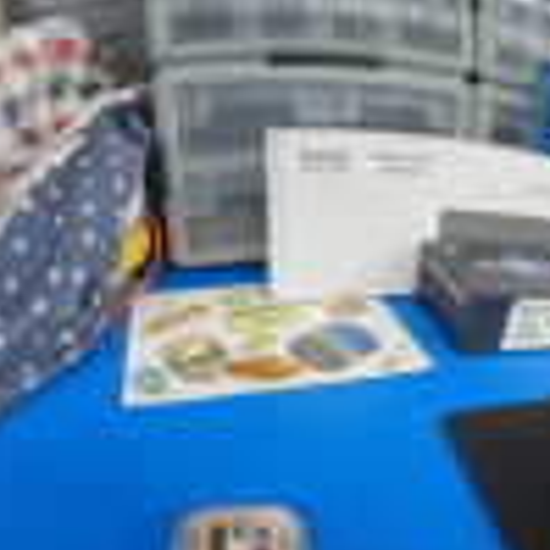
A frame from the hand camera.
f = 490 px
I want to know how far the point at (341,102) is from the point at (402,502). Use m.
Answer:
0.33 m
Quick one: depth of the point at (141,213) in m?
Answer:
0.40 m
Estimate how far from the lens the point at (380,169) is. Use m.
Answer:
0.37 m
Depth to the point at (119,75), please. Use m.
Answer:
0.44 m
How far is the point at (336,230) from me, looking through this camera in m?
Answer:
0.39 m
